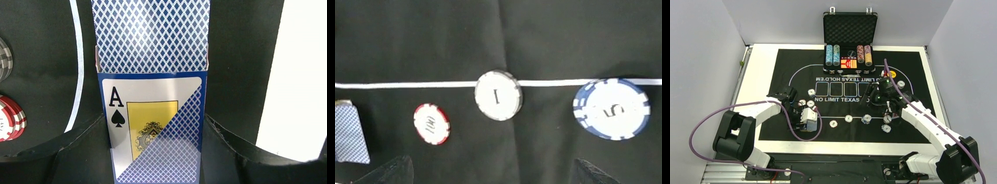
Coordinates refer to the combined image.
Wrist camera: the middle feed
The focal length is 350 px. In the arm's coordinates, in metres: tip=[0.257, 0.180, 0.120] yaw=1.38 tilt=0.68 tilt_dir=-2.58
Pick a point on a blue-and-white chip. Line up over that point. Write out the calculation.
Blue-and-white chip: pixel (611, 109)
Spot straight below the gripper: (574, 92)
Gap right in the picture ≈ 0.031 m
Gap up in the picture ≈ 0.000 m
Picture right, in the arm's axes = (cos(yaw), sin(yaw)) = (cos(1.38), sin(1.38)) = (0.190, 0.982)
Picture up, in the arm's axes = (-sin(yaw), cos(yaw)) = (-0.982, 0.190)
Move = gap right × picture right + gap up × picture up = 0.031 × (0.190, 0.982) + 0.000 × (-0.982, 0.190) = (0.006, 0.030) m
Target = tip + move = (0.257, 0.180) + (0.006, 0.030) = (0.263, 0.210) m
Distance to move = √(0.006² + 0.030²) = 0.031 m
Lined up to begin with (within 0.02 m)? 0.031 ≥ 0.02, so no
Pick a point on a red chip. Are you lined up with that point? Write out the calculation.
Red chip: pixel (431, 124)
Spot straight below the gripper: (574, 92)
Gap right in the picture ≈ -0.130 m
Gap up in the picture ≈ -0.051 m
Picture right, in the arm's axes = (cos(yaw), sin(yaw)) = (cos(1.38), sin(1.38)) = (0.190, 0.982)
Picture up, in the arm's axes = (-sin(yaw), cos(yaw)) = (-0.982, 0.190)
Move = gap right × picture right + gap up × picture up = -0.130 × (0.190, 0.982) + (-0.051) × (-0.982, 0.190) = (0.025, -0.137) m
Target = tip + move = (0.257, 0.180) + (0.025, -0.137) = (0.282, 0.043) m
Distance to move = √(0.025² + (-0.137)²) = 0.139 m
Lined up (within 0.02 m)? 0.139 ≥ 0.02, so no
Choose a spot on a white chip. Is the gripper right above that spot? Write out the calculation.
White chip: pixel (498, 95)
Spot straight below the gripper: (574, 92)
Gap right in the picture ≈ -0.058 m
Gap up in the picture ≈ -0.010 m
Picture right, in the arm's axes = (cos(yaw), sin(yaw)) = (cos(1.38), sin(1.38)) = (0.190, 0.982)
Picture up, in the arm's axes = (-sin(yaw), cos(yaw)) = (-0.982, 0.190)
Move = gap right × picture right + gap up × picture up = -0.058 × (0.190, 0.982) + (-0.010) × (-0.982, 0.190) = (-0.001, -0.059) m
Target = tip + move = (0.257, 0.180) + (-0.001, -0.059) = (0.256, 0.121) m
Distance to move = √((-0.001)² + (-0.059)²) = 0.059 m
Lined up (within 0.02 m)? 0.059 ≥ 0.02, so no
